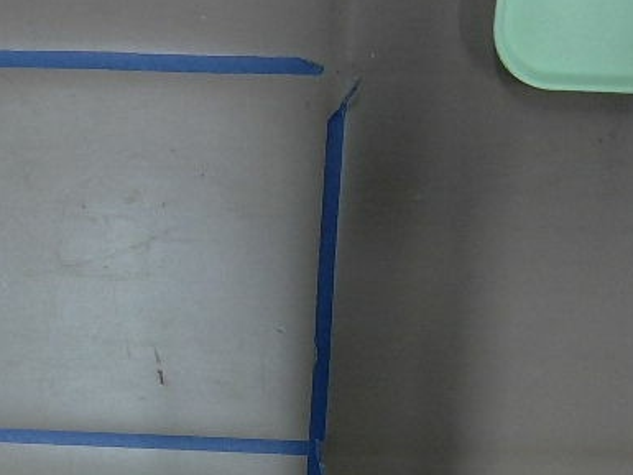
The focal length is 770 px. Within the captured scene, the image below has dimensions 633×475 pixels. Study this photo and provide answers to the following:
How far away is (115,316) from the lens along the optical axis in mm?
473

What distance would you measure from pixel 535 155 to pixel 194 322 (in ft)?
0.75

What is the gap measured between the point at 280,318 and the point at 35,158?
0.18 metres

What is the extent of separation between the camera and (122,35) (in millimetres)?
445

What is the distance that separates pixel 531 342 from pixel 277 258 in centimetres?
16.7

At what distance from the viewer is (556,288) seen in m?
0.48

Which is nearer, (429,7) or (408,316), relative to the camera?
(429,7)

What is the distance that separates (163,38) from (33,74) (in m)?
0.08

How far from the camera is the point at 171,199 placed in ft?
1.51

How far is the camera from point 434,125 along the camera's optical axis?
463 millimetres

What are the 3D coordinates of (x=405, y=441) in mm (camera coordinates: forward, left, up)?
(496, -57, -131)

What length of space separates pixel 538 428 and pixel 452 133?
0.640ft

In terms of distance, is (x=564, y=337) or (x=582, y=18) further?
(x=564, y=337)

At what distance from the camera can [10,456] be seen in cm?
48.6

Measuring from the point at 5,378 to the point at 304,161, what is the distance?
236mm

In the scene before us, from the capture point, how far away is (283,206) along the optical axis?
0.47m

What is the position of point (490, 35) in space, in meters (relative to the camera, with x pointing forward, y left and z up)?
(0.456, -0.099, 0.115)

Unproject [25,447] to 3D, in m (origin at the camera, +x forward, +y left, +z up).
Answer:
(0.485, 0.191, -0.138)

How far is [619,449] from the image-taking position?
50.2cm

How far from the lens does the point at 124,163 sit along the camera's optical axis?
0.46 metres

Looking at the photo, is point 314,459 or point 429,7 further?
point 314,459
